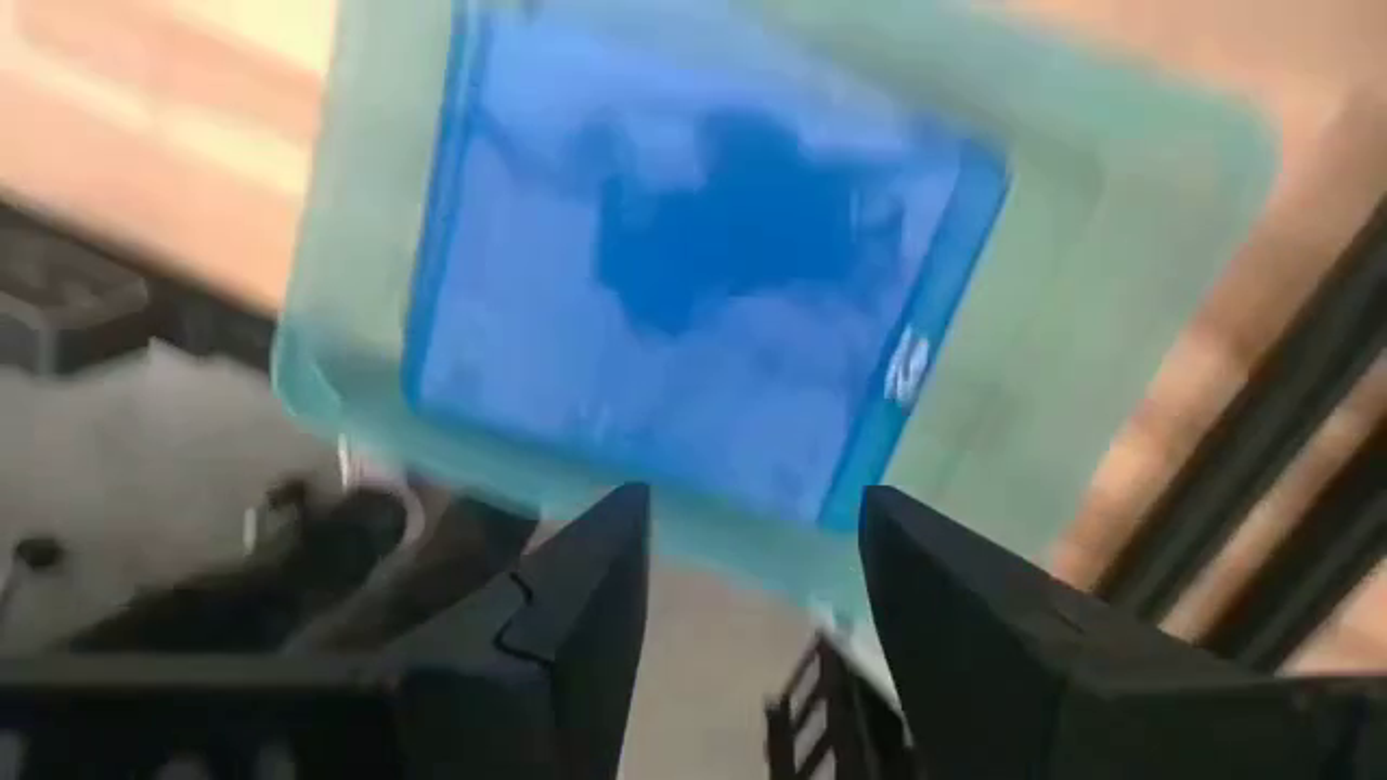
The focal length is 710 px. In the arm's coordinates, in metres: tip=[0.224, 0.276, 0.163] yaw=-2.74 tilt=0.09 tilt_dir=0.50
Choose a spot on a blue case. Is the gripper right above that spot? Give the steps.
Blue case: at (701, 245)
Going straight down, the gripper lands at: (760, 290)
Gap right in the image ≈ -0.020 m
Gap up in the image ≈ 0.014 m
Image right, in the arm's axes = (cos(yaw), sin(yaw)) = (cos(-2.74), sin(-2.74)) = (-0.920, -0.391)
Image up, in the arm's axes = (-sin(yaw), cos(yaw)) = (0.391, -0.920)
Move = gap right × image right + gap up × image up = -0.020 × (-0.920, -0.391) + 0.014 × (0.391, -0.920) = (0.024, -0.005) m
New position = tip + move = (0.224, 0.276) + (0.024, -0.005) = (0.248, 0.271) m
Distance to move = √(0.024² + (-0.005)²) = 0.025 m
Lined up (within 0.02 m)? 0.025 ≥ 0.02, so no
